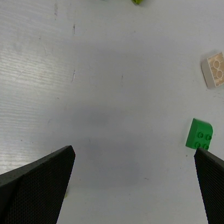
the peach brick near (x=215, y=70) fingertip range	0.234 m
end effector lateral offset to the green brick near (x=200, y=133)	right: 0.095 m
